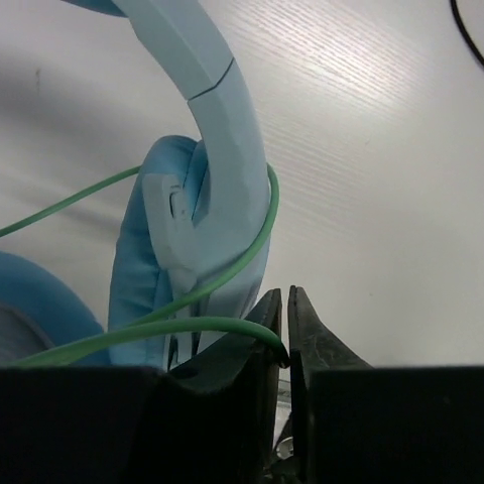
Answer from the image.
### Figure out whether the headphones at <202, 207> lies left or right of the hand.
Left, I think.

### Measured only along the gripper's pointing direction, how far away from the fingertips is the headphones at <202, 207>?
0.6 in in the pointing direction.

